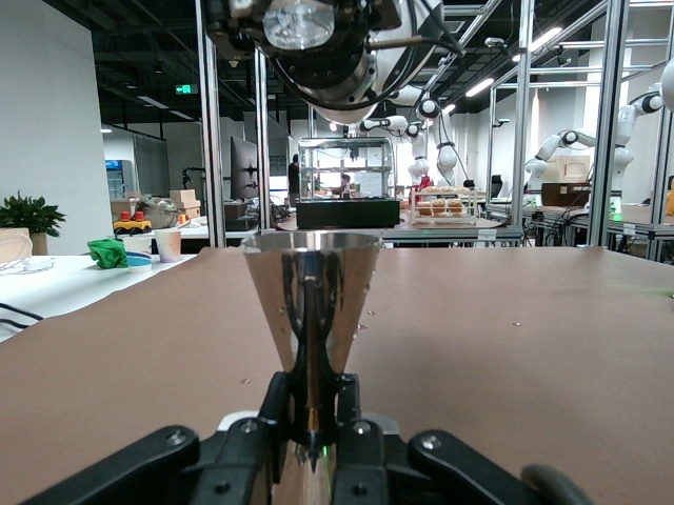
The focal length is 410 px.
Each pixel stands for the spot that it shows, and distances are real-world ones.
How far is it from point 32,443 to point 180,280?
561 millimetres

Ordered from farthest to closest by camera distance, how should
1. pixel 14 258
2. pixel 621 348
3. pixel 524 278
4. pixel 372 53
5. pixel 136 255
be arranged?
1. pixel 14 258
2. pixel 136 255
3. pixel 524 278
4. pixel 621 348
5. pixel 372 53

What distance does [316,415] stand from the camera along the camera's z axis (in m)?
0.140

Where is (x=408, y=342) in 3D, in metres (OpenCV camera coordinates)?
(0.084, 0.106, 0.506)

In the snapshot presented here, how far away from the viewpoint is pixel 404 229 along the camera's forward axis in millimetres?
1884

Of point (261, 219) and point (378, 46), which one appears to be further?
point (261, 219)

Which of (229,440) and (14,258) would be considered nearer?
(229,440)

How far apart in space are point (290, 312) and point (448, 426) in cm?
25.3

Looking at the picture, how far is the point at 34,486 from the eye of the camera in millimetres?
266

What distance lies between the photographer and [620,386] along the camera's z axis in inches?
15.17

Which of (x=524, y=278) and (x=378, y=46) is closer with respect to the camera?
(x=378, y=46)

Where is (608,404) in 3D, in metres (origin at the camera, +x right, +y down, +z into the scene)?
(0.235, 0.129, 0.354)

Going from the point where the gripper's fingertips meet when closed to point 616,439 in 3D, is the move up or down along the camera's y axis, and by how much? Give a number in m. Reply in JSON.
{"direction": "down", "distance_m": 0.075}

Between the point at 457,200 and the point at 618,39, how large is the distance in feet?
3.447

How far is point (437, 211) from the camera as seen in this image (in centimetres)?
214.0

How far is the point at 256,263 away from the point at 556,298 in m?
0.692

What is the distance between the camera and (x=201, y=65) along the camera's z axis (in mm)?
1160

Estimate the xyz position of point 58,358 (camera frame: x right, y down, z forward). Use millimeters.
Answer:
(-326, 117, 468)

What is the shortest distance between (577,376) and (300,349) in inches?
15.04

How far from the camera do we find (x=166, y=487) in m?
0.106

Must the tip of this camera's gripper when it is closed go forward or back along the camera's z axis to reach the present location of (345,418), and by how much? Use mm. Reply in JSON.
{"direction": "back", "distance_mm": 36}

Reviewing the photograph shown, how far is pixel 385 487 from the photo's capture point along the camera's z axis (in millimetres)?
87

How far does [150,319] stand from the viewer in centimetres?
60.4

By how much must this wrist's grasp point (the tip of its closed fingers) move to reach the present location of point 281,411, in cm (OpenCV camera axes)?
(-0.9, -1.1, -3.0)

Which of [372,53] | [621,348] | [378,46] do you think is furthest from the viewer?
[621,348]

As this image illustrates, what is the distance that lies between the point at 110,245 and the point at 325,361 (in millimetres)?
1103

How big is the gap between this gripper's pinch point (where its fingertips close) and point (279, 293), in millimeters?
65
